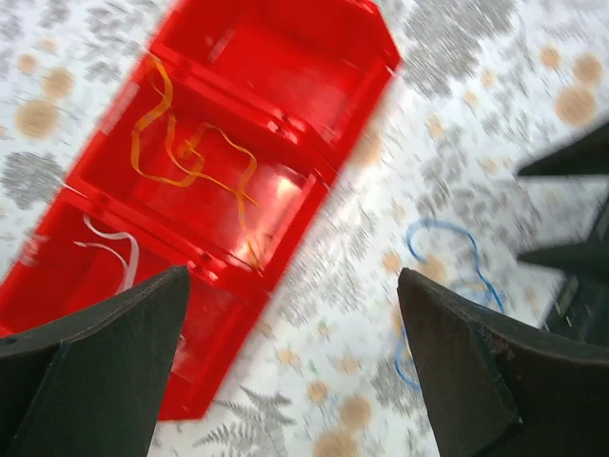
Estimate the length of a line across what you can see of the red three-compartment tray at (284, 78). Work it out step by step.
True size ≈ 17.8 cm
Edges: (103, 122), (302, 235)
Apparent size = √((302 − 103)² + (235 − 122)²) = 229 px
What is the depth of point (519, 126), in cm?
36.3
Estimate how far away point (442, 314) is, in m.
0.104
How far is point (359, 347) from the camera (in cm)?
34.6
